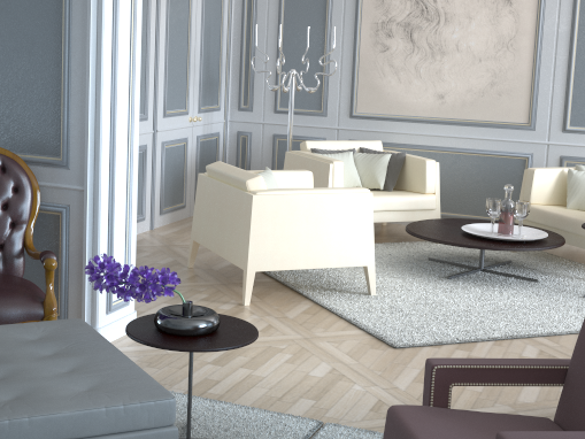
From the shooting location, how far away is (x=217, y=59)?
7495 mm

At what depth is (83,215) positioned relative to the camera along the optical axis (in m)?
4.12

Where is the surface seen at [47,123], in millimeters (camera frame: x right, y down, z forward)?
(-1007, -395, 4118)

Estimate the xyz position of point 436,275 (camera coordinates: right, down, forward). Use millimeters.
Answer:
(798, 310, 5824)

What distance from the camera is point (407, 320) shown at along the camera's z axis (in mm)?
4870

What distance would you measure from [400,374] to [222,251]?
1474 millimetres

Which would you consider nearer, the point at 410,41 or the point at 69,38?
the point at 69,38

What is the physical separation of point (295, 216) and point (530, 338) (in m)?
1.23

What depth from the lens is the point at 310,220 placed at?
5.09 m

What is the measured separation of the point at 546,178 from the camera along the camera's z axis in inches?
254

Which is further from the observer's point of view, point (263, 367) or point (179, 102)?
point (179, 102)

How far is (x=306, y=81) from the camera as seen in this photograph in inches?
297

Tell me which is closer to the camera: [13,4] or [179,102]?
[13,4]

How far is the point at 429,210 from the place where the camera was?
6.68m

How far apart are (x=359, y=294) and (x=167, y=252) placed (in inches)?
54.2

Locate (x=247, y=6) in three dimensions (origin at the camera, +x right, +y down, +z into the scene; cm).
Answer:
(-34, -160, 761)

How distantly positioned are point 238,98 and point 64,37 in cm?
376

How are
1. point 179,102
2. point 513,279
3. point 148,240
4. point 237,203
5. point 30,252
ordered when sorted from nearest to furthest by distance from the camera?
1. point 30,252
2. point 237,203
3. point 513,279
4. point 148,240
5. point 179,102

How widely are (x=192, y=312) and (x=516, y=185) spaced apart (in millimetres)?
4409

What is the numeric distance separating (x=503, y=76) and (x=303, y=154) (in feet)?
4.92

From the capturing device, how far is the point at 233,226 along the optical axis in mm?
5143

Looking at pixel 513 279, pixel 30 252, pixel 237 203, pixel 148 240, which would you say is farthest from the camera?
pixel 148 240

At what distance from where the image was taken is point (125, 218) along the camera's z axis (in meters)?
4.32
